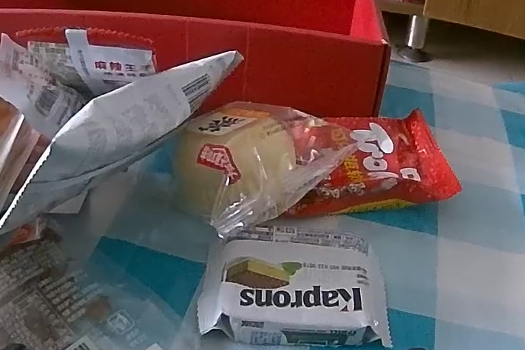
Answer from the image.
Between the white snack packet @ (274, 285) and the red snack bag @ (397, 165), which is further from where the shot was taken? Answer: Farther: the red snack bag
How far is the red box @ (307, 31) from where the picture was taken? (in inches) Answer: Looks like 11.6 inches.
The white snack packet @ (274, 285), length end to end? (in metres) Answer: Roughly 0.081 metres.
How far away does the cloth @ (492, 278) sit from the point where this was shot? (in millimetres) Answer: Somewhere near 259 millimetres.
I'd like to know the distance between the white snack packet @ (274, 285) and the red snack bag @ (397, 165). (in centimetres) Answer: Straight line: 12.1 centimetres.
